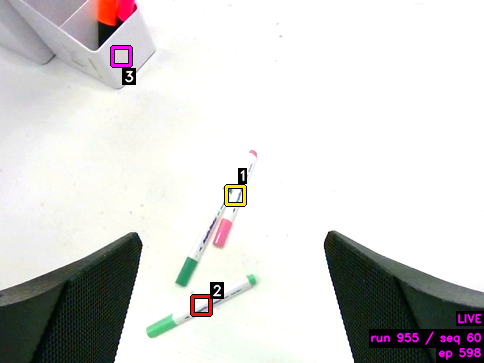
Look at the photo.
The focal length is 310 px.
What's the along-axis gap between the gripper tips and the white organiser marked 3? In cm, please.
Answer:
approximately 33.6 centimetres
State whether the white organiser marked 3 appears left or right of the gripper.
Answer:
left
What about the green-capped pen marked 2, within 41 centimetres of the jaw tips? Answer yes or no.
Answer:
yes
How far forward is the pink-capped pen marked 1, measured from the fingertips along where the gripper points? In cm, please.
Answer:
approximately 14.8 centimetres
